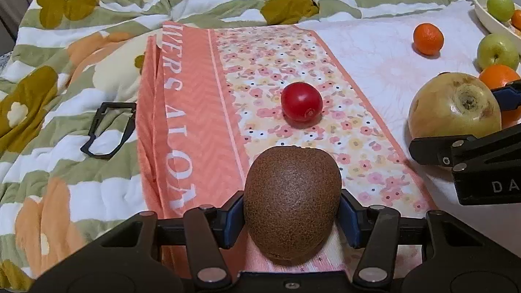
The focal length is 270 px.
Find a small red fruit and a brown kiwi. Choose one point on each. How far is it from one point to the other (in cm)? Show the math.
Small red fruit: at (301, 101), depth ~ 19.9 cm
Brown kiwi: at (293, 185), depth ~ 12.7 cm
Offset in the image plane ~ 4.8 cm
Depth offset = 19.9 - 12.7 = 7.2 cm
Total distance = sqrt(offset in the image plane**2 + depth offset**2) = sqrt(4.8**2 + 7.2**2) = 8.7 cm
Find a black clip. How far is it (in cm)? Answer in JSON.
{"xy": [102, 111], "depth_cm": 48.1}
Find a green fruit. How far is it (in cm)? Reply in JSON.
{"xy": [500, 5], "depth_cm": 31.6}
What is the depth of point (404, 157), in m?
0.191
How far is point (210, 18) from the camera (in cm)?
65.5
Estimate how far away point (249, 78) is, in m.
0.243
